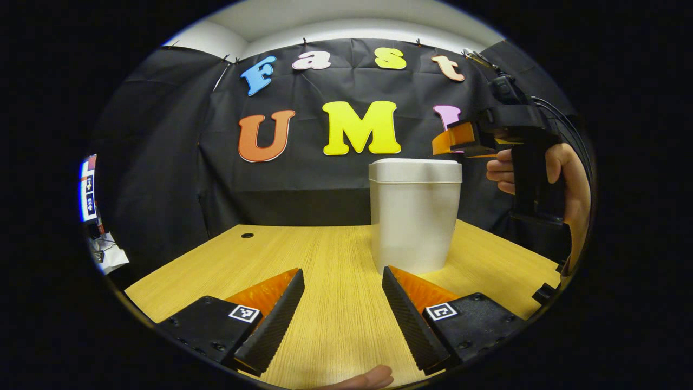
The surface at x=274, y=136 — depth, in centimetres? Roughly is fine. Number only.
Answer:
70
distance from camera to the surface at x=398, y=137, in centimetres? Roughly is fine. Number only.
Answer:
70
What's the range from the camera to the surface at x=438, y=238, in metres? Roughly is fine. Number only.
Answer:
0.31
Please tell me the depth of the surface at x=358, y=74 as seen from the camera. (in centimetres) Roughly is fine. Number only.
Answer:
68
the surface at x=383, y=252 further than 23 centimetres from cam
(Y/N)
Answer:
Y
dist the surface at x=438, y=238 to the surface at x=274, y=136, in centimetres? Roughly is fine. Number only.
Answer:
77
